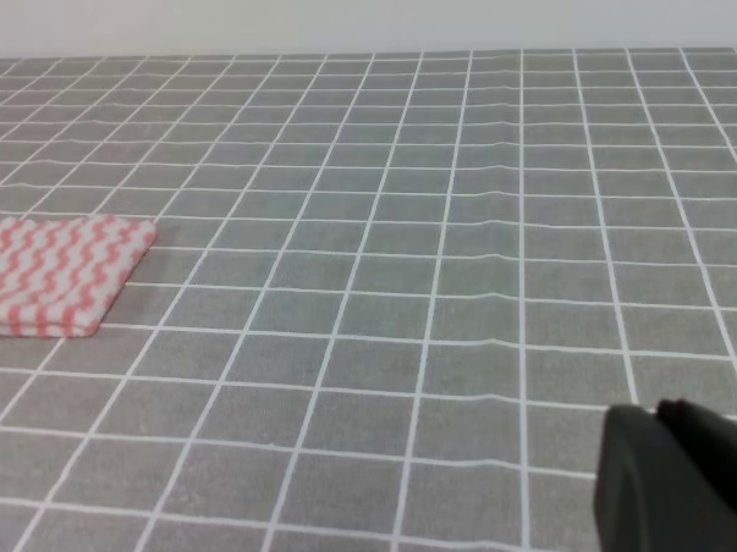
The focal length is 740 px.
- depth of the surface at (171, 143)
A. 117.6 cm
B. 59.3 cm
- B
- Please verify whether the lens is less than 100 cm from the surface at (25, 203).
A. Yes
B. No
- A
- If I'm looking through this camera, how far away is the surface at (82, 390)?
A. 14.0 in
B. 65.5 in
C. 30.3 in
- A
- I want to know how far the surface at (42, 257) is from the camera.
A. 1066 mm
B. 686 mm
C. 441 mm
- C
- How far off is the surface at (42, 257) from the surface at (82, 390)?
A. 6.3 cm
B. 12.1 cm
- B
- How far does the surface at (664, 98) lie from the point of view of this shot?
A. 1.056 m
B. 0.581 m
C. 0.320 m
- B
